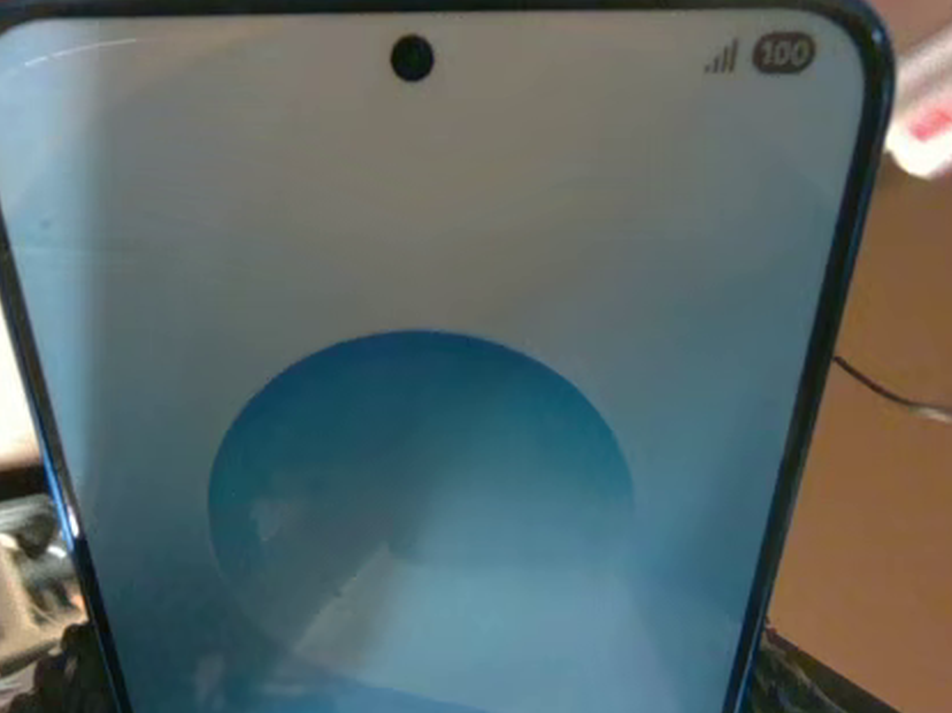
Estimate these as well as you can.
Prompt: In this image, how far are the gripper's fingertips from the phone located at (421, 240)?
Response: 2.2 inches

